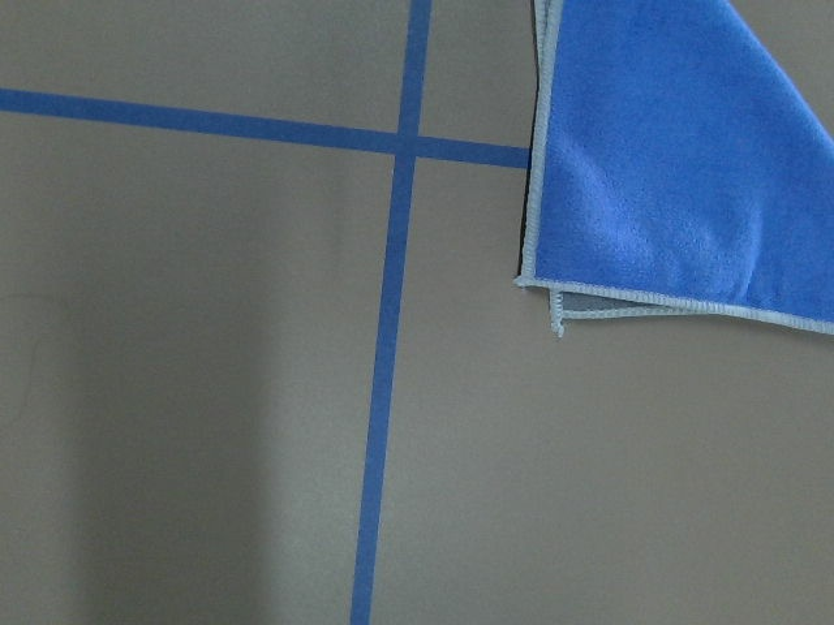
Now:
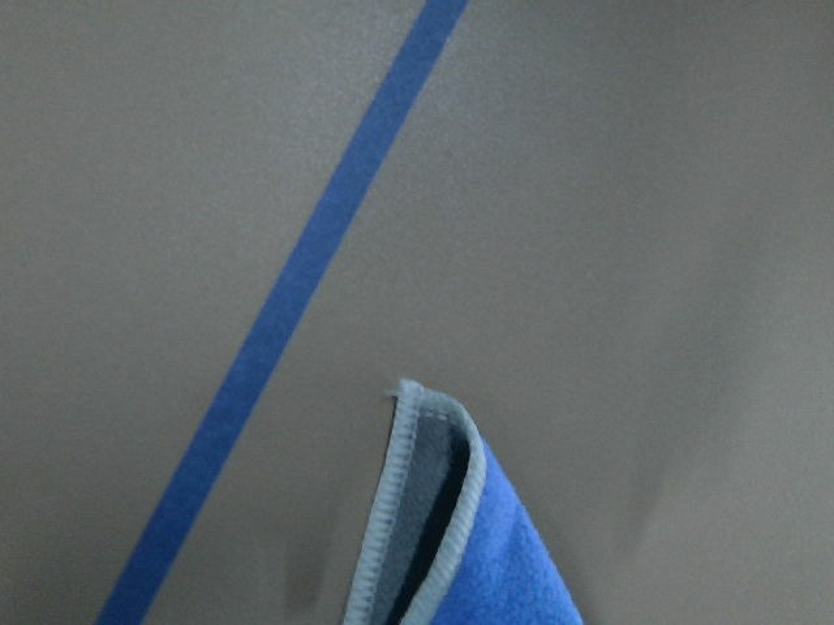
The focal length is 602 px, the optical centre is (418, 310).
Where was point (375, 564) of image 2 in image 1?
out of view
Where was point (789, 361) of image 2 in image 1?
out of view
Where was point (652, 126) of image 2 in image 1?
out of view
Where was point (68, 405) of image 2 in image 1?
out of view
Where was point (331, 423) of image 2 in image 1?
out of view
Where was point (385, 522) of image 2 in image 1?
out of view
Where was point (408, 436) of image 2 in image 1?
out of view
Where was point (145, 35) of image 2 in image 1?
out of view
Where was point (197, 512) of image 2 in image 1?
out of view
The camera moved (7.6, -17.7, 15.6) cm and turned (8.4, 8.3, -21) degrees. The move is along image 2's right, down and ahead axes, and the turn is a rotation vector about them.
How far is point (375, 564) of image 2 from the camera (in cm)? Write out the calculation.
Same point in image 1: out of view, so can't triangulate
Depth by eye: about 16.2 cm
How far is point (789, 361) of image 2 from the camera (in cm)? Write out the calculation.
Same point in image 1: out of view, so can't triangulate
Depth by eye: about 19.3 cm
